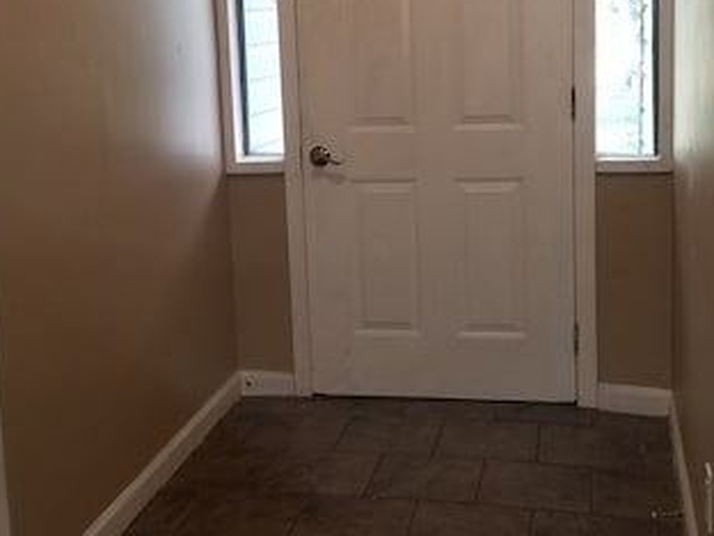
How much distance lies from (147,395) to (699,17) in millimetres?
1863

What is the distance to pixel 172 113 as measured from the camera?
354cm

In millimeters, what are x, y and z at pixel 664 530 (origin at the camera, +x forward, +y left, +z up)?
(3054, -811, -689)

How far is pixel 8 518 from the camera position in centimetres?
252

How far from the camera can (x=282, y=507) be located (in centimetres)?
327

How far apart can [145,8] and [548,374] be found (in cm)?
186

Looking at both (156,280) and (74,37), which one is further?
(156,280)

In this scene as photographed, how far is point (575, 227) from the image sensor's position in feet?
12.7

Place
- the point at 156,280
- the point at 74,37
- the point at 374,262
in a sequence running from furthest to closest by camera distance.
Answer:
1. the point at 374,262
2. the point at 156,280
3. the point at 74,37

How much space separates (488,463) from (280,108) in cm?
146

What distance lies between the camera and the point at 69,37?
9.15 ft

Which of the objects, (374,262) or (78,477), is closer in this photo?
(78,477)

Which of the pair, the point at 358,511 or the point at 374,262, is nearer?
the point at 358,511

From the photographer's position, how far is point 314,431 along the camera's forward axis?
3842 mm

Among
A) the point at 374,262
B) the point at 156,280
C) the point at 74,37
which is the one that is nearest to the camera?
the point at 74,37

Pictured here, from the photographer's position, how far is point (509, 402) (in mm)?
4042

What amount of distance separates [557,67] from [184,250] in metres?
1.37

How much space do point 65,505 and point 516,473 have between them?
1353 mm

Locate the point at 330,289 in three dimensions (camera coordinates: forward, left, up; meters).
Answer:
(4.10, 0.10, -0.08)

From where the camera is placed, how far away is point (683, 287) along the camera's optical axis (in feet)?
10.7

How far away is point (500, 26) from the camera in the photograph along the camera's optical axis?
148 inches

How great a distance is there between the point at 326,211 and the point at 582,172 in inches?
35.6

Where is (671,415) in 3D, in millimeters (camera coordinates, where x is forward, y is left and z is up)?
(3764, -1028, -480)
